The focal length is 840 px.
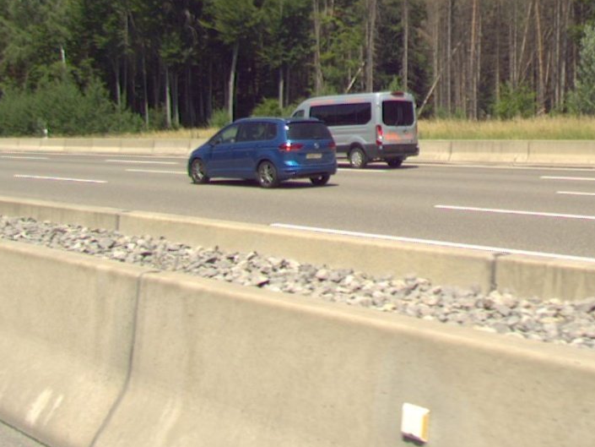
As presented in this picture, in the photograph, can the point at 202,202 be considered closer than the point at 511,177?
Yes

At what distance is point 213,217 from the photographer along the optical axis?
14.3m

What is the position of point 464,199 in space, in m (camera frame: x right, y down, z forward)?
(3.28, -0.43, 16.31)

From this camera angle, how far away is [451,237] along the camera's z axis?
419 inches

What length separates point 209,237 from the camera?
11.7 meters

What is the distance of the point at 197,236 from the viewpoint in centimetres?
1181

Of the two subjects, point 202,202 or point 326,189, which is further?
point 326,189

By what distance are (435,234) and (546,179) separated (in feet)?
37.8

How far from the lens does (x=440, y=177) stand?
23190mm

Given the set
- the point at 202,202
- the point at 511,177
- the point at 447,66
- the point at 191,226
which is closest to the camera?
the point at 191,226

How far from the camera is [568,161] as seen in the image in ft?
87.0

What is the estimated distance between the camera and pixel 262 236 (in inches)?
459

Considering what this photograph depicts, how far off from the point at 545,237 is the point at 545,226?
3.81ft

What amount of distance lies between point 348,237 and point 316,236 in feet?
1.36

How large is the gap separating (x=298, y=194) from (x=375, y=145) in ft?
6.77

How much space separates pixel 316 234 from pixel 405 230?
1.24 metres

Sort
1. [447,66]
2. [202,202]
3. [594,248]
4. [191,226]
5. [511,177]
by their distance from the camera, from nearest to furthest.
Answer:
[594,248]
[191,226]
[202,202]
[511,177]
[447,66]

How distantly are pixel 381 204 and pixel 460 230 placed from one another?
4519 mm

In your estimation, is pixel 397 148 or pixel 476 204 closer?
pixel 476 204

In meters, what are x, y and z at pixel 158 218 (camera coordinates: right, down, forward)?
(-2.22, -0.11, 14.45)

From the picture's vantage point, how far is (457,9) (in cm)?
6697

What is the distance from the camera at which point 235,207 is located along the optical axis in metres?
16.0

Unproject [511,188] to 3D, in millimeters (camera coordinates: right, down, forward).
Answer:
(4878, -727, 18837)
